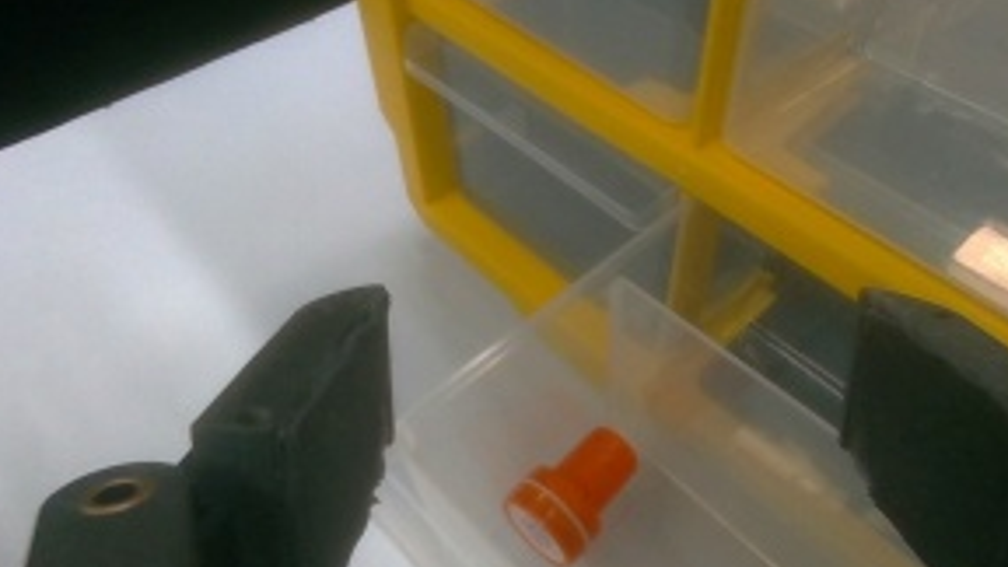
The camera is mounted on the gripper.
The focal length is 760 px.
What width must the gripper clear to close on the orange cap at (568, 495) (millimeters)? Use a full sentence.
For the orange cap at (568, 495), the width is 23 mm.
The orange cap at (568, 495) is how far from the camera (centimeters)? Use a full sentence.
The range from the camera to the orange cap at (568, 495) is 20.6 cm.
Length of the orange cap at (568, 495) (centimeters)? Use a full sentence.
Along its longest axis, the orange cap at (568, 495) measures 3.8 cm.
